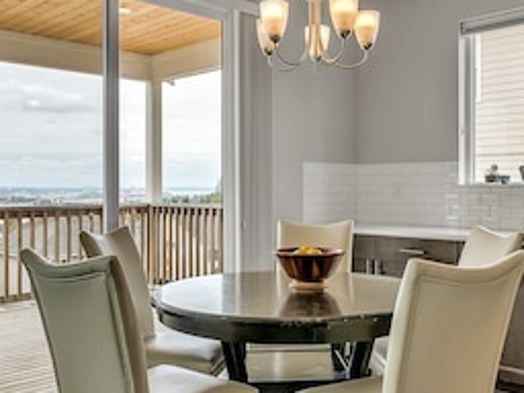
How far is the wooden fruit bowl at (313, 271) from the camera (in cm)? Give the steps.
Edge pixels: (275, 255), (343, 255)
True span ≈ 26.1 cm
Span in the image = 343 - 275 = 68 px
Focal length ≈ 630 px
Depth = focal length × true span / span in the image = 630 × 26.1 / 68 = 241.8 cm
